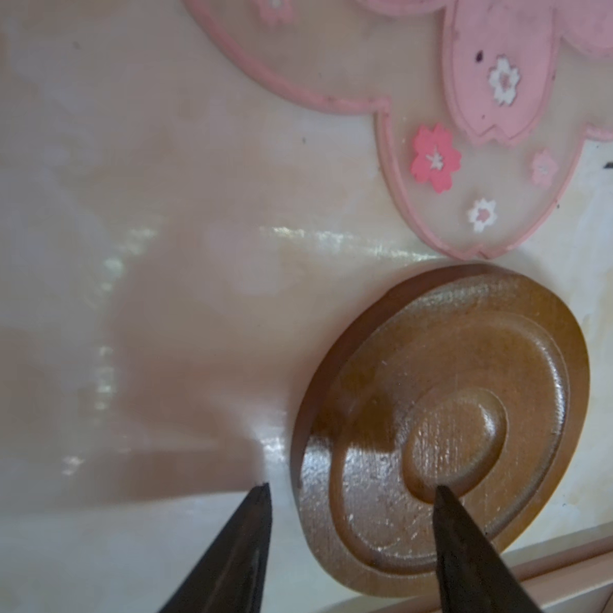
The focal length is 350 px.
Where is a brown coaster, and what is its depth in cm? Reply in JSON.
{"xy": [446, 395], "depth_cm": 10.5}
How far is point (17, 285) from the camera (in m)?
0.069
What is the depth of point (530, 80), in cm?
9.6
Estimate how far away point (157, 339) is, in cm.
8.1
